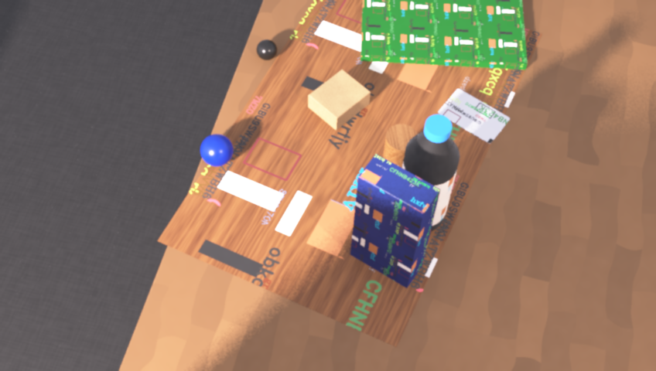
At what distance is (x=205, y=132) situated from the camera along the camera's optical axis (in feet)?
8.00

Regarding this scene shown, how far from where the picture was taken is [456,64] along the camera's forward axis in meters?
1.39

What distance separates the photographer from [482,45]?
139.4 centimetres

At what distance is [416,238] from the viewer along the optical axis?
1092mm

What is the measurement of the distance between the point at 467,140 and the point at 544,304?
255 millimetres

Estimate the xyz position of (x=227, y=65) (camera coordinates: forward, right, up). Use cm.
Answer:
(255.6, -26.4, 31.7)

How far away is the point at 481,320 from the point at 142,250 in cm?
124.3

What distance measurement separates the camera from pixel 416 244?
1103 millimetres

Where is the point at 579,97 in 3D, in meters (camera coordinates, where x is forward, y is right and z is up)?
(1.365, 0.354, 0.123)

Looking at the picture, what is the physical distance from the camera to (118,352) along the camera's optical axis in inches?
83.59

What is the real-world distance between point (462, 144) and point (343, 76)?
18.7 centimetres

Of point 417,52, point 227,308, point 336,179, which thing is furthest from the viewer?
point 417,52

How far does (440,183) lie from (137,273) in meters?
1.24

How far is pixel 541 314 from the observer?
118.6 cm

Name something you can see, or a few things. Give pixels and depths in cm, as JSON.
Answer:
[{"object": "ball", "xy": [216, 150], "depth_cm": 125.3}, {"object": "box", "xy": [392, 219], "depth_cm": 109.3}, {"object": "card", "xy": [473, 116], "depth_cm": 134.1}]

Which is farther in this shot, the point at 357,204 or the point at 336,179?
the point at 336,179

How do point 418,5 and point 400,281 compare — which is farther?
point 418,5

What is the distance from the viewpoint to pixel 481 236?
1242mm
